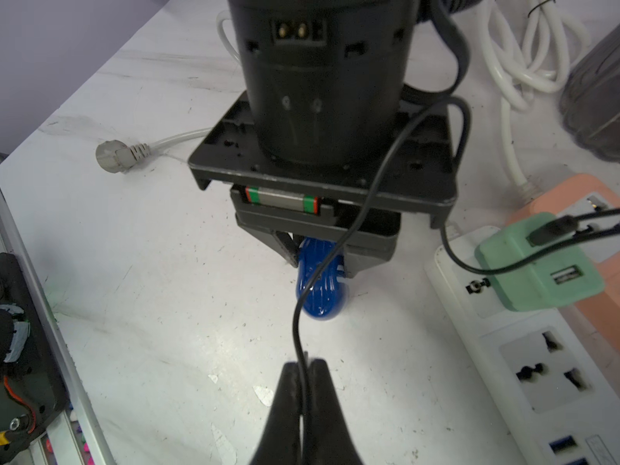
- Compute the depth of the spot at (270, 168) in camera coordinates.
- The spot at (270, 168) is at a depth of 9.7 centimeters.
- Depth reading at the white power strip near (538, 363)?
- Seen from the camera, the white power strip near (538, 363) lies at a depth of 15.6 centimeters.
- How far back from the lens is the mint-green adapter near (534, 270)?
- The mint-green adapter near (534, 270) has a depth from the camera of 12.9 centimeters.
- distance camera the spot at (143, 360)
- The range from the camera to the spot at (143, 360) is 23.4 centimeters.
